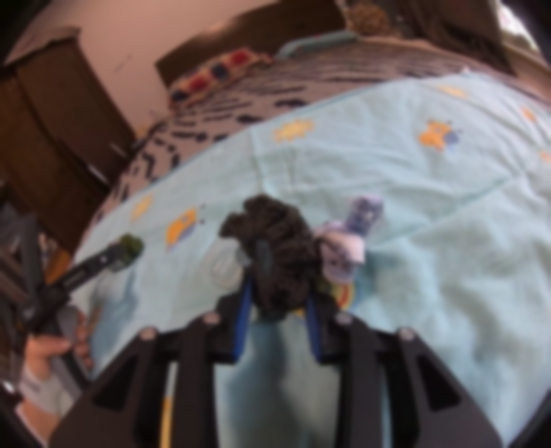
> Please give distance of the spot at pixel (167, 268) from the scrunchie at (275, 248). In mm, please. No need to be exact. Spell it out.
One hundred forty millimetres.
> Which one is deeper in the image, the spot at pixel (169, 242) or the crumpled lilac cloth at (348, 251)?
The spot at pixel (169, 242).
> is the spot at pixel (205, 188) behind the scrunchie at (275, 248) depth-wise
Yes.
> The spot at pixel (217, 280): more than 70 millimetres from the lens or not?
Yes.
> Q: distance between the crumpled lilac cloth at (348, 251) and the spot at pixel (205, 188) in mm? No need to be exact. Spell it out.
Two hundred fourteen millimetres.
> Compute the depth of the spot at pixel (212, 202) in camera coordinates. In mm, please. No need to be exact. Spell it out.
Two hundred twenty-three millimetres.
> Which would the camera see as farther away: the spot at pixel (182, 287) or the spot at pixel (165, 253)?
The spot at pixel (165, 253).
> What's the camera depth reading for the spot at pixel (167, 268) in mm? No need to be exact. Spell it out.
One hundred eighty-eight millimetres.
